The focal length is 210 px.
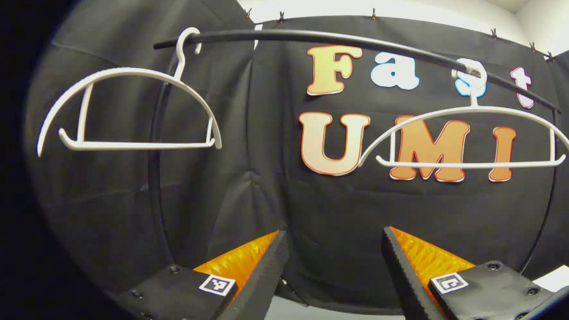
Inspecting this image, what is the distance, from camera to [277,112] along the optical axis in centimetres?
105.2

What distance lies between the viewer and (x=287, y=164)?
1.004 m

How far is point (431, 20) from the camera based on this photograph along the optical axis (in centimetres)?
68.1

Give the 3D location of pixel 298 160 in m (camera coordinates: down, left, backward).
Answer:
(0.002, -0.065, -0.978)

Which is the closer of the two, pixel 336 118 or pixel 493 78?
pixel 493 78

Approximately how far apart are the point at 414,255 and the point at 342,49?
1073mm

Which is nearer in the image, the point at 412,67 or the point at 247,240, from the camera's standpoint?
the point at 412,67

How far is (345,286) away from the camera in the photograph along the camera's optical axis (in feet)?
2.942

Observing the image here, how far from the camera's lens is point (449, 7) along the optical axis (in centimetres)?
79.2

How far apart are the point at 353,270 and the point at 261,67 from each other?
1327 mm

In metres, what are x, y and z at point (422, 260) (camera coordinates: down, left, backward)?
(0.070, -0.074, -0.086)

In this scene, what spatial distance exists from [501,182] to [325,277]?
106.0 cm

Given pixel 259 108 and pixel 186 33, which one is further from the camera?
pixel 259 108

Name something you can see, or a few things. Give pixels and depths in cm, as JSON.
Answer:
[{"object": "black rail", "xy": [321, 39], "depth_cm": 22.8}]

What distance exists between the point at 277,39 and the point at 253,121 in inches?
32.46

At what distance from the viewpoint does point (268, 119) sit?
105.0 cm

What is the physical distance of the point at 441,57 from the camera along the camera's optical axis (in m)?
0.205

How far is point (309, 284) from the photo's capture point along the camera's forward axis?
3.217ft
